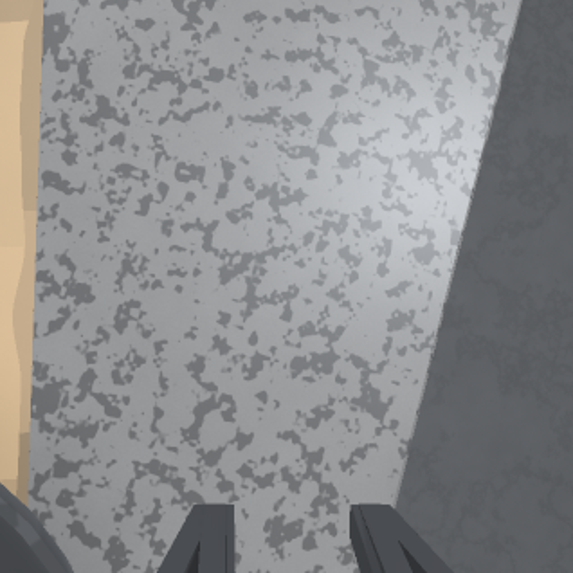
pixel <118, 543> horizontal side vs hand = Left.
vertical error from the gripper axis to pixel <118, 543>, wrist view = 8.0 centimetres down.
jaw tips to pixel <118, 543> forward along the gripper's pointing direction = 11.5 centimetres.
